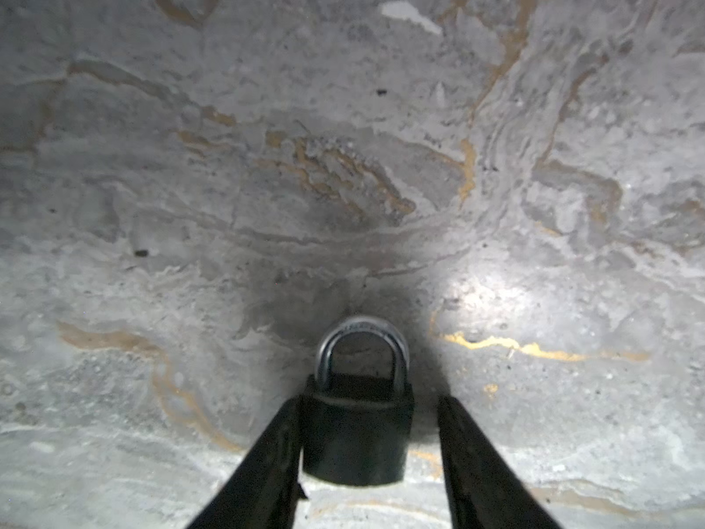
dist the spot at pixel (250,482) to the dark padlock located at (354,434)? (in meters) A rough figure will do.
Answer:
0.03 m
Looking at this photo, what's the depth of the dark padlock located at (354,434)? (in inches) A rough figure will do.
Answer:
3 in
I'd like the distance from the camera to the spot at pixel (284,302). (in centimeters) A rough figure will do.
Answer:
9 cm
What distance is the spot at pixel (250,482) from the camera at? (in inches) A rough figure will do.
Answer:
3 in
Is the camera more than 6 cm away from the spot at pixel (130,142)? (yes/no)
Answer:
yes
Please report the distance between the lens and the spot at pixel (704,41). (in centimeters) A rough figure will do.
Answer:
6 cm
